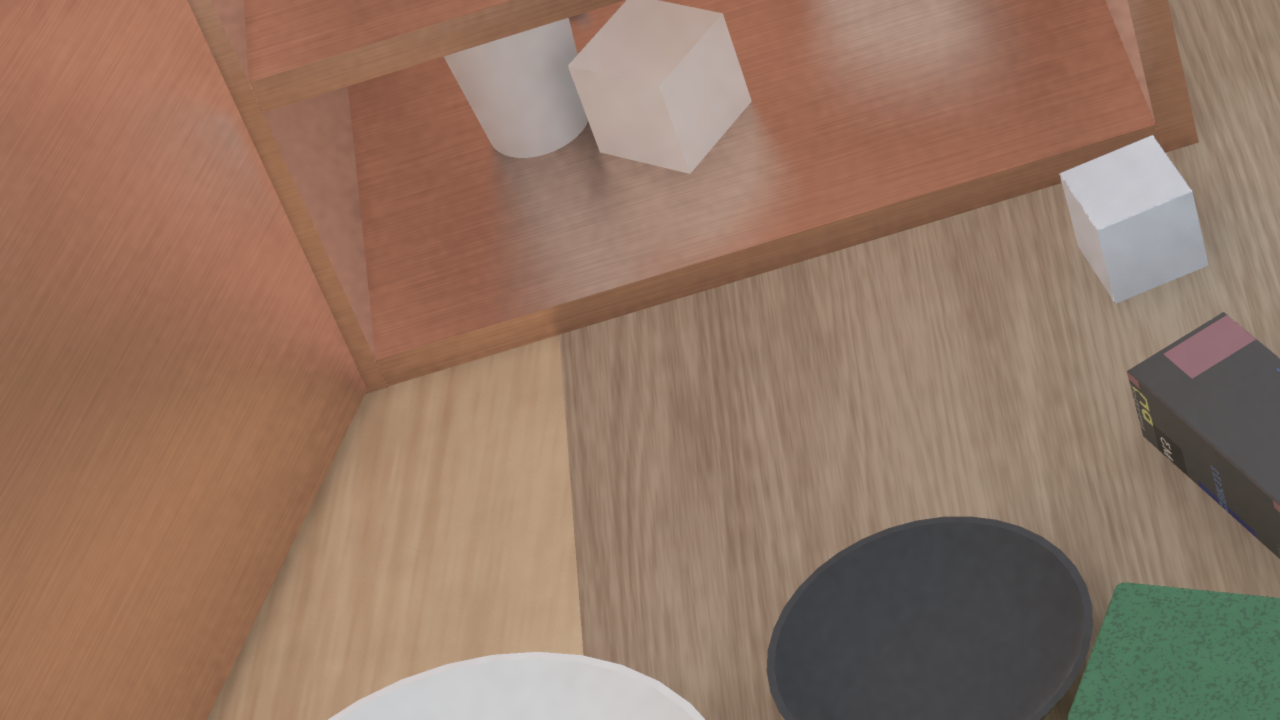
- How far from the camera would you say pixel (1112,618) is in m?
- 1.18 metres.
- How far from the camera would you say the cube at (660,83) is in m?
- 1.43 metres.
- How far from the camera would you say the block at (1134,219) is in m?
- 1.33 metres.
